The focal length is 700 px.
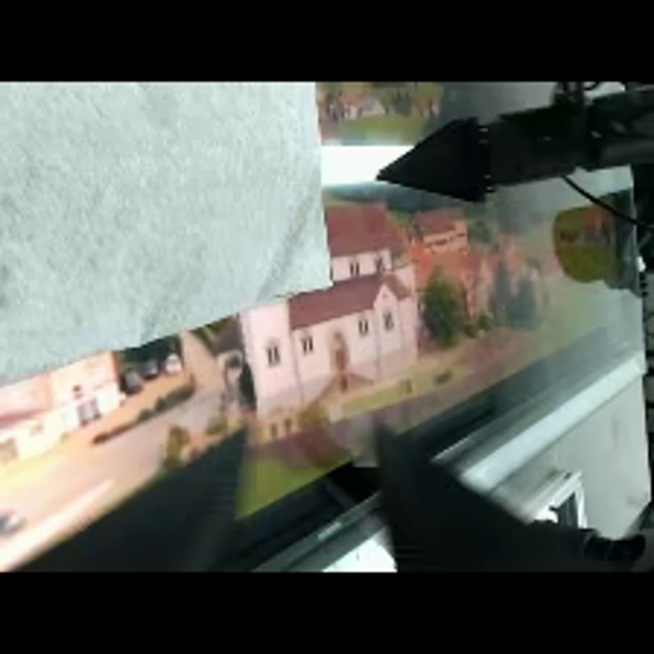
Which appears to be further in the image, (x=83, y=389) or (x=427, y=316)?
(x=427, y=316)

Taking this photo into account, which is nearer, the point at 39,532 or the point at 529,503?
the point at 39,532

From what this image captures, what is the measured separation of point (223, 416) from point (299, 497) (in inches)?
4.14

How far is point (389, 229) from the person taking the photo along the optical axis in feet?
2.07

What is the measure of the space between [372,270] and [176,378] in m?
0.23

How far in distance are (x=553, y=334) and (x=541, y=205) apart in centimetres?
16.2

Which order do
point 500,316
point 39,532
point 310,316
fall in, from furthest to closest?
point 500,316 > point 310,316 > point 39,532

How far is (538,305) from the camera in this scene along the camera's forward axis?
0.86 meters

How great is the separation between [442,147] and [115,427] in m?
0.37

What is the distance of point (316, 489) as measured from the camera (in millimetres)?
561

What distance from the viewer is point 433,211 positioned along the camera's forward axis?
0.68 meters

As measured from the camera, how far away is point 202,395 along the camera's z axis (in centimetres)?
47.5

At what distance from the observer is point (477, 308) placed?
0.74 metres

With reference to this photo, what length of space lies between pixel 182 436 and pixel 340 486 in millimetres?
173

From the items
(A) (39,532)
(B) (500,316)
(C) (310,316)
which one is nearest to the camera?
(A) (39,532)

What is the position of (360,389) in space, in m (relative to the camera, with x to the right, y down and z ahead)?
(0.048, 0.044, 0.600)

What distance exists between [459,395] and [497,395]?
0.08 metres

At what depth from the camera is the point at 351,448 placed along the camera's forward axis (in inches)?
23.34

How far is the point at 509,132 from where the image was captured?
1.955 feet

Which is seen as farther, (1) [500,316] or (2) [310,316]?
(1) [500,316]

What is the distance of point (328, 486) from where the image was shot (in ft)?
1.87

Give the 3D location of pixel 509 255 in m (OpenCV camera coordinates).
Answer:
(0.233, -0.094, 0.798)

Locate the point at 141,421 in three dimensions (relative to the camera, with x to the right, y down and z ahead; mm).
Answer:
(-102, 52, 438)
